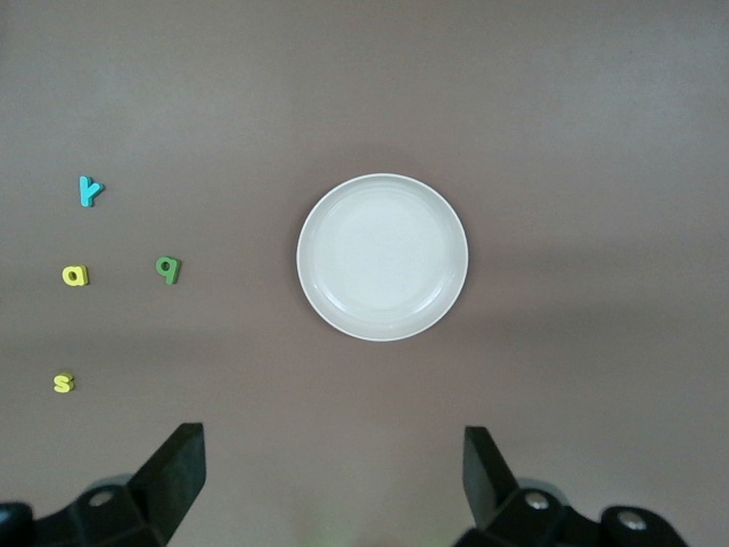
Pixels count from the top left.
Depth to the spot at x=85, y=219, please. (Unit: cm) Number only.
52.3
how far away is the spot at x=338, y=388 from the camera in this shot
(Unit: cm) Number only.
57.9
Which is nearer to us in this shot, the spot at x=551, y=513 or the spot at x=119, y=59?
spot at x=551, y=513
